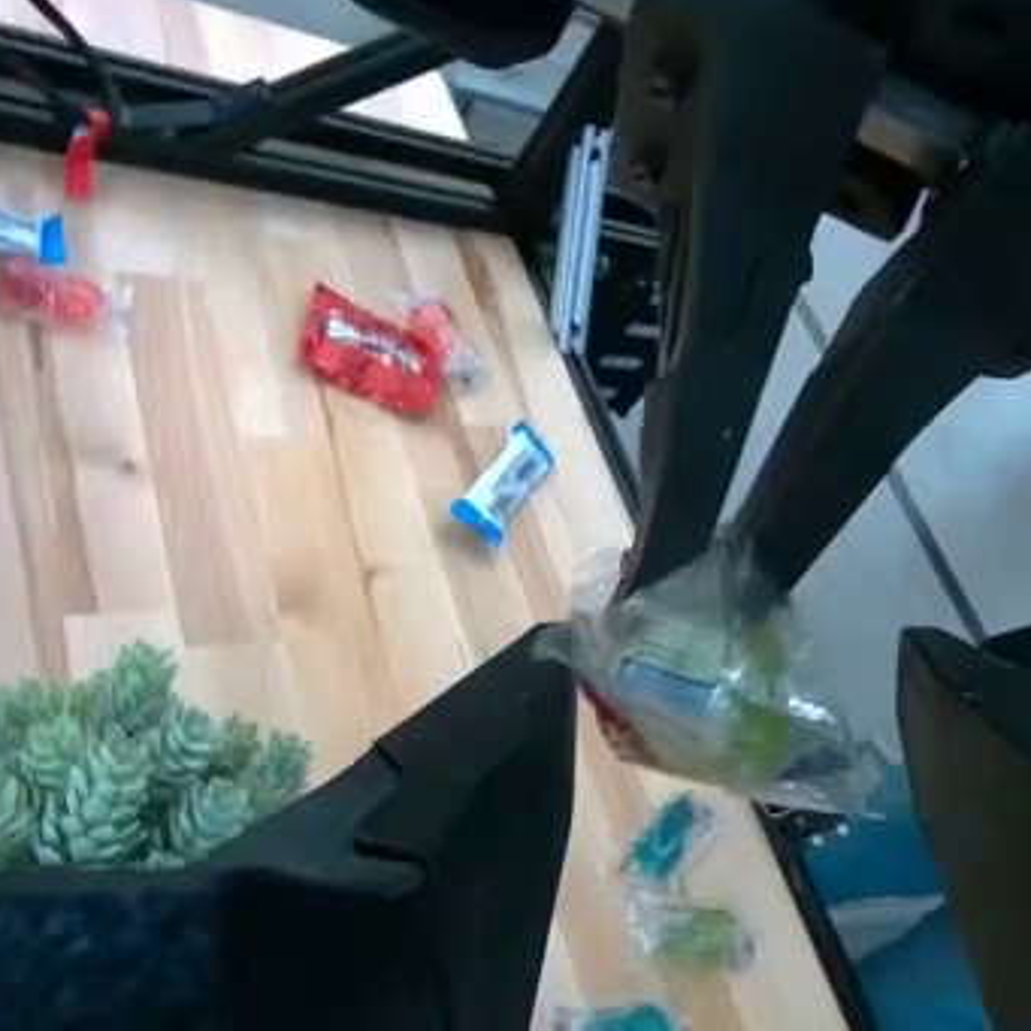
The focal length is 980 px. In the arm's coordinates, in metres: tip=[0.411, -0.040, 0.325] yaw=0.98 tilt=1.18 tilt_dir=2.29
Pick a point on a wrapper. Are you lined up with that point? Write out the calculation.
Wrapper: pixel (705, 684)
Where the gripper would land if it went straight down: (743, 666)
Offset right in the image: about -0.004 m
Offset up in the image: about -0.003 m
Image right, in the arm's axes = (cos(yaw), sin(yaw)) = (cos(0.98), sin(0.98)) = (0.557, 0.830)
Image up, in the arm's axes = (-sin(yaw), cos(yaw)) = (-0.830, 0.557)
Move = offset right * image right + offset up * image up = -0.004 * (0.557, 0.830) + (-0.003) * (-0.830, 0.557) = (0.000, -0.005) m
New position = tip + move = (0.411, -0.040) + (0.000, -0.005) = (0.411, -0.045) m
Distance to move = sqrt(0.000^2 + (-0.005)^2) = 0.005 m
Lined up (within 0.02 m)? 0.005 < 0.02, so yes
